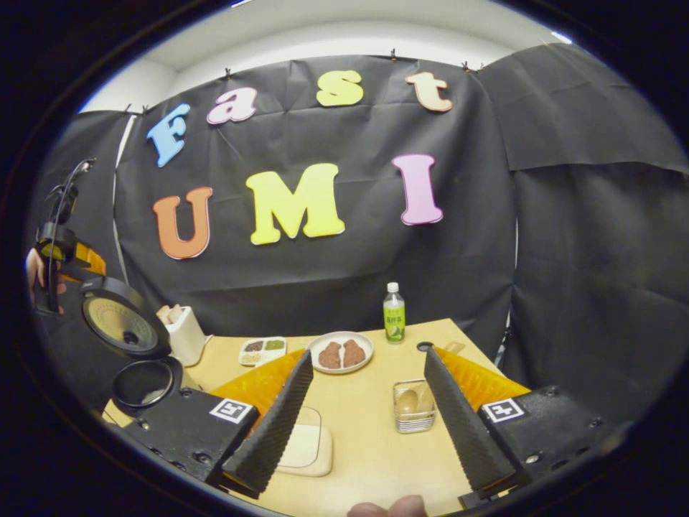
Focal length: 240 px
(1) Distance of the green bottle located at [394, 312] from the lens? [millimetres]
Solution: Approx. 618 millimetres
(2) the depth at the surface at [209, 128]? [millimetres]
Solution: Approx. 710 millimetres
(3) Using depth, how far is the surface at [247, 190] from the surface at [479, 322]? [millimetres]
Solution: Approx. 1192 millimetres
(4) Which is the far one, the small condiment tray located at [263, 350] or the surface at [479, 322]?
Solution: The surface at [479, 322]
(5) Compared with the surface at [247, 190], is the surface at [400, 365] closer to the camera?
Solution: Yes
